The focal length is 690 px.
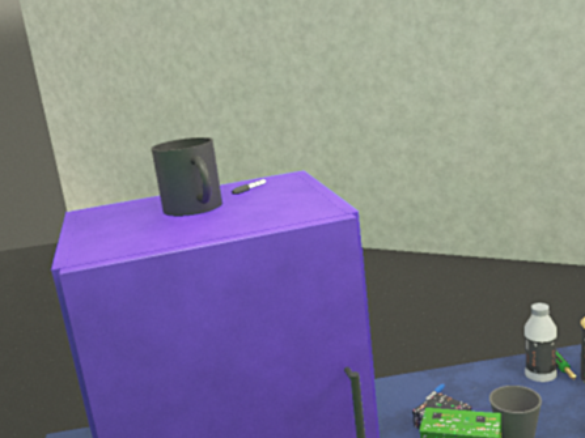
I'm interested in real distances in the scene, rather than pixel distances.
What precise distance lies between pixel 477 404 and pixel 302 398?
0.57 metres

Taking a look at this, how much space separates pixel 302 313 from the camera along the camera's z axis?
30.54 inches

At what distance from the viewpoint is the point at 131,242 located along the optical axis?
30.20 inches

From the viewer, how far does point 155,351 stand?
0.74 meters

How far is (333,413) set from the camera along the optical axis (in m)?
0.82

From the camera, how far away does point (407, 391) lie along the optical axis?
4.330 ft

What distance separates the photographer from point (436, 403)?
3.965ft

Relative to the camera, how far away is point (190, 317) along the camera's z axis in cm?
74.4

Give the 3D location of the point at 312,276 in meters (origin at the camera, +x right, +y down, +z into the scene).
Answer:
(0.022, 0.065, 0.767)

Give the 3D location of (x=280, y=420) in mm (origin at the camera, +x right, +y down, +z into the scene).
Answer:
(-14, 237, 805)

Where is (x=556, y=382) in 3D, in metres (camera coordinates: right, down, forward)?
(0.498, 0.309, 1.288)

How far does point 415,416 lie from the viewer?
3.926 ft

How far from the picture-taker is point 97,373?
0.73 metres

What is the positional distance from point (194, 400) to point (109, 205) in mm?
310
